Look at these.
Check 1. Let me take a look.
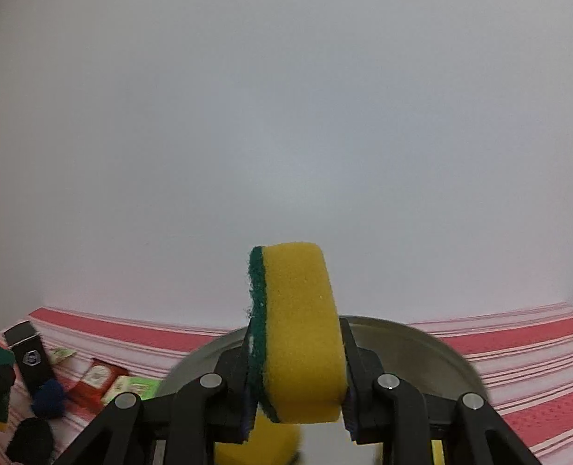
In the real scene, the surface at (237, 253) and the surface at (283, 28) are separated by 31.4cm, point to point.
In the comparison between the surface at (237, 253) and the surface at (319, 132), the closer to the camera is the surface at (319, 132).
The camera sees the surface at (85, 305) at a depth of 45.7cm.
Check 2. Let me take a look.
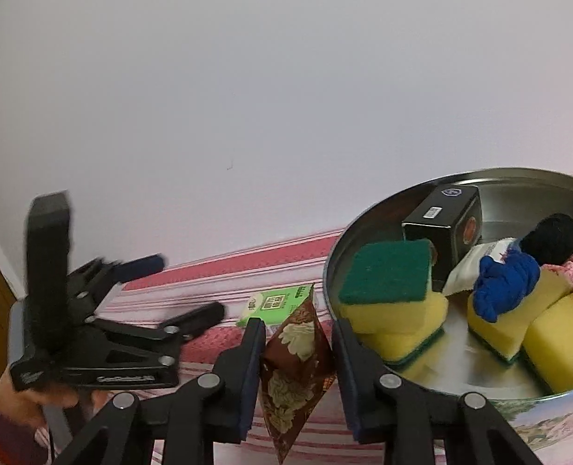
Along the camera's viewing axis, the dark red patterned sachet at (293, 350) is 10.2cm out.
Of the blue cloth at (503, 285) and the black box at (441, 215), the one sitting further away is the black box.
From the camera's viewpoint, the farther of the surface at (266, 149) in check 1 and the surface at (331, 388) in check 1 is the surface at (266, 149) in check 1.
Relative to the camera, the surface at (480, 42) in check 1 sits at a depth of 28.0cm.
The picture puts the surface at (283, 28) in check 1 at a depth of 30.9cm.
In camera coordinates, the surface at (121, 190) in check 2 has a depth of 52.4cm.
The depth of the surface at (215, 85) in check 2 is 37.7cm.
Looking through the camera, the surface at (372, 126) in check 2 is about 35.9cm away.
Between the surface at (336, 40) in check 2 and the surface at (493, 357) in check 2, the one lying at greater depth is the surface at (336, 40) in check 2.
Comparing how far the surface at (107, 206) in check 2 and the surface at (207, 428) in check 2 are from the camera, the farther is the surface at (107, 206) in check 2.
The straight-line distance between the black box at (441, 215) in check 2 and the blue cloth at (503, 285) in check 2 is 9.5cm.
